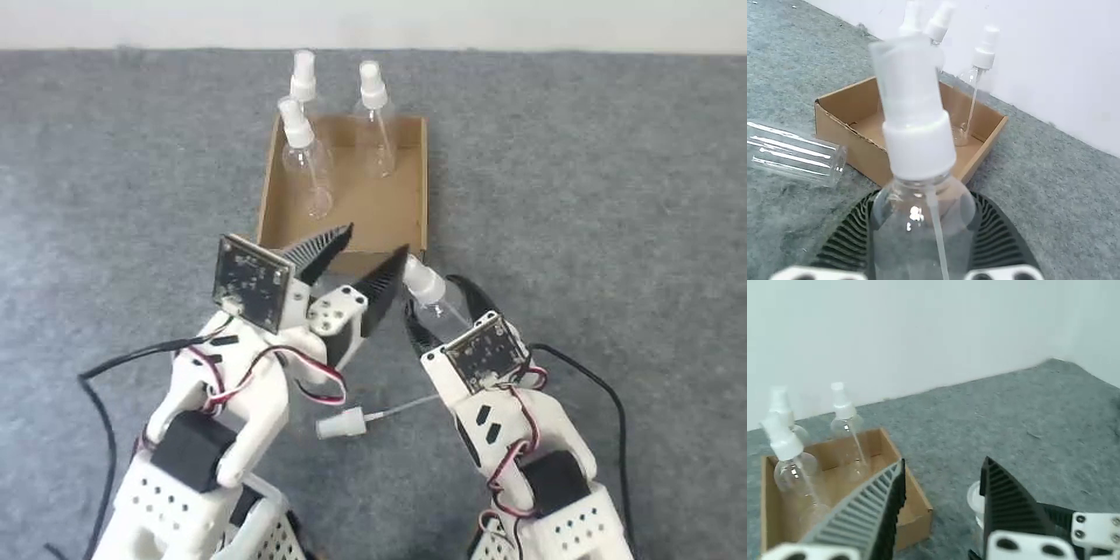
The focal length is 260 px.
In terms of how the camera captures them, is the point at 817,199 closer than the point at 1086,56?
Yes

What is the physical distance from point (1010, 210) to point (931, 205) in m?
0.230

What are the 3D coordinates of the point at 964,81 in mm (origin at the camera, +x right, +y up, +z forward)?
(34, 77, 343)

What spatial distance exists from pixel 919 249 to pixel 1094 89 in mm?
460

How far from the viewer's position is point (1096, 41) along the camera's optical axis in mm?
409

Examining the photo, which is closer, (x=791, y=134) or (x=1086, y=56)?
(x=791, y=134)

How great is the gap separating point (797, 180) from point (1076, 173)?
0.375 meters

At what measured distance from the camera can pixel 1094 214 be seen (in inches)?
13.90

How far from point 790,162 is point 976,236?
0.733 ft

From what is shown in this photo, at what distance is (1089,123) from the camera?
47.9 cm

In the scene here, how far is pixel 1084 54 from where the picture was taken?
426mm

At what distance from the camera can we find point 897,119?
85 mm

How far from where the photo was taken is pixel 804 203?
233 mm

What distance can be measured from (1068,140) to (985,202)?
40.6cm

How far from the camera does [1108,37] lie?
1.311 ft

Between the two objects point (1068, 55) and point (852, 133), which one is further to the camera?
point (1068, 55)

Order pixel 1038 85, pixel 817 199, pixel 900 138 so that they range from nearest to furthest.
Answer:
pixel 900 138, pixel 817 199, pixel 1038 85

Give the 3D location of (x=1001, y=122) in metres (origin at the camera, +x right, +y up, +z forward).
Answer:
(0.083, 0.024, 0.353)

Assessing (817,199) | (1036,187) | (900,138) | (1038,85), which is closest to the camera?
(900,138)

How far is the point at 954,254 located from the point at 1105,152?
0.489 m

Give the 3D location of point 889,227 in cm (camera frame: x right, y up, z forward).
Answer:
(-1.8, -3.2, 9.8)

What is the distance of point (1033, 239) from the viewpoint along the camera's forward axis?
0.284m

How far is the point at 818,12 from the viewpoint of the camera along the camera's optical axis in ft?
1.880
